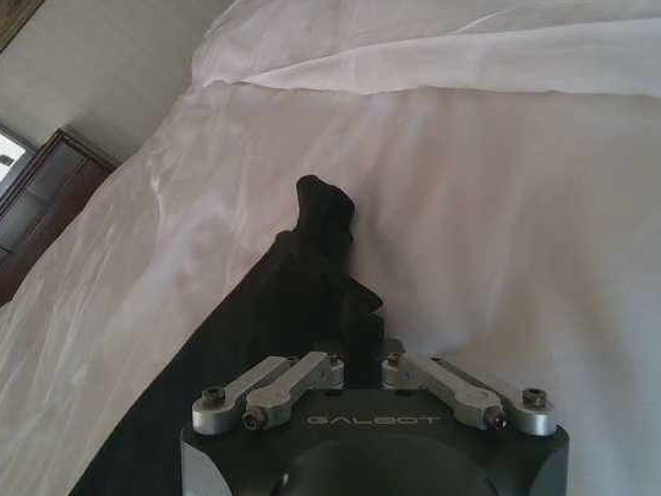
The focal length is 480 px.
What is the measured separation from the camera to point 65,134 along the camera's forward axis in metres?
2.76

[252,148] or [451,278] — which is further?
[252,148]

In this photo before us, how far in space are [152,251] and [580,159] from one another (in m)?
0.53

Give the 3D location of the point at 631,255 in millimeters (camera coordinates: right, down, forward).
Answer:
(100, 2, 158)

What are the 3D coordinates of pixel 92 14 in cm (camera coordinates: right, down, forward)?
(-153.4, -150.9, 304.1)

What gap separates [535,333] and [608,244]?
4.0 cm

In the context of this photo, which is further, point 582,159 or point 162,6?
point 162,6

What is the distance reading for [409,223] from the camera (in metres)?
0.25

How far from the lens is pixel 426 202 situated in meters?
0.25

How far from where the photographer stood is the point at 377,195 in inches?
11.46

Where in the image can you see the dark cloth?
[302,295]

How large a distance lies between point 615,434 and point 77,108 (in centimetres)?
363.4

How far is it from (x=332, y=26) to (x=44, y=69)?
10.882 feet

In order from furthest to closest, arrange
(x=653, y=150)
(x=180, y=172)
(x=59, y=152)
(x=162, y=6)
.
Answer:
(x=162, y=6)
(x=59, y=152)
(x=180, y=172)
(x=653, y=150)

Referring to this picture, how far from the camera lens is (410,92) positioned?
32.1cm

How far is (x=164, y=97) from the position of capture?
10.994ft

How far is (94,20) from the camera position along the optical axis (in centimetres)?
305.8

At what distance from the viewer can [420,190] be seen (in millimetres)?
261
